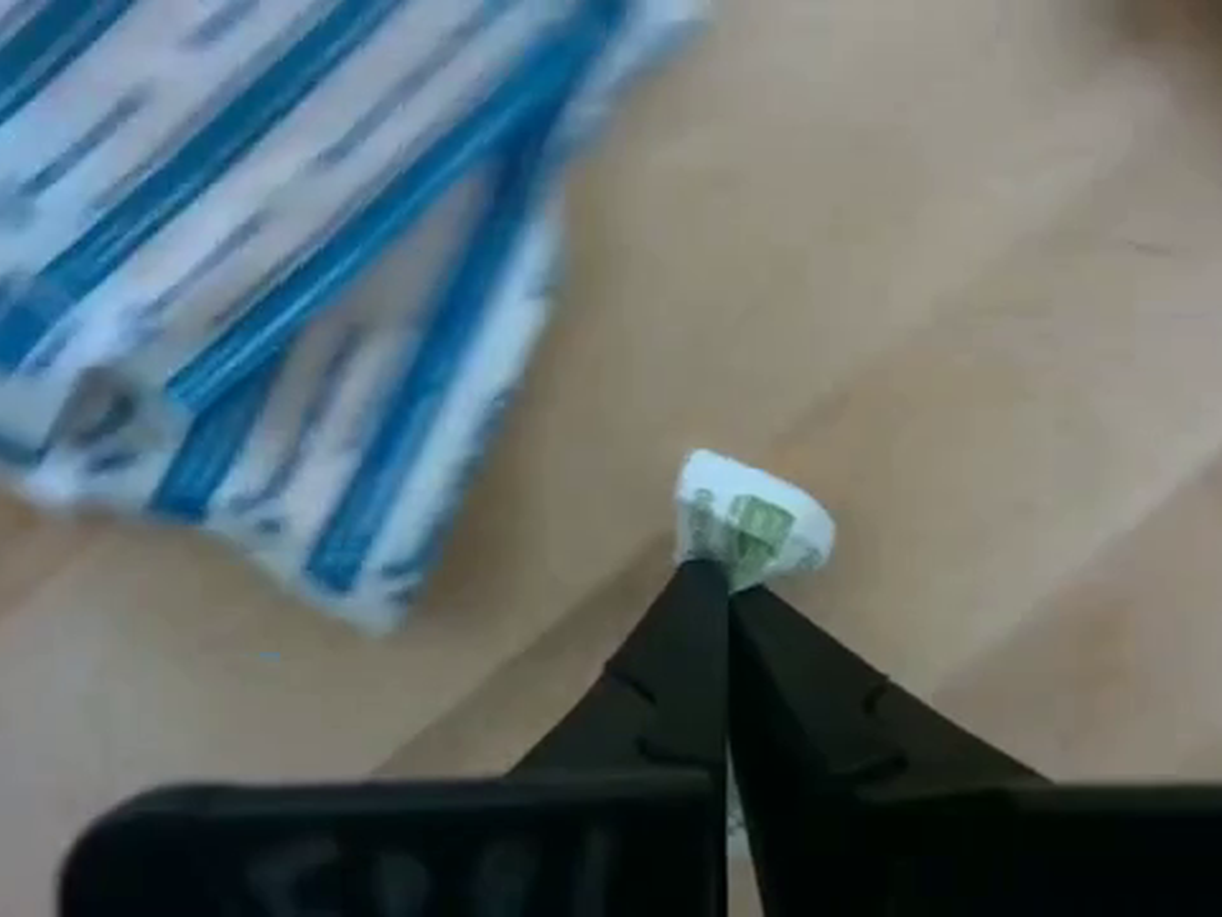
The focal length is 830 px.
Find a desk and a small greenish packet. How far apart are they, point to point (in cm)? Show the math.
Desk: pixel (1103, 383), depth ≈ 11.3 cm
Small greenish packet: pixel (754, 520), depth ≈ 10.6 cm
Gap in the image plane ≈ 5.3 cm
Depth gap = 11.3 - 10.6 = 0.7 cm
Total distance = √(gap in the image plane² + depth gap²) = √(5.3² + 0.7²) = 5.3 cm
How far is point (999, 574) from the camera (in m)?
0.12
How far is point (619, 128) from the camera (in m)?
0.09
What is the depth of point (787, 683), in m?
0.07
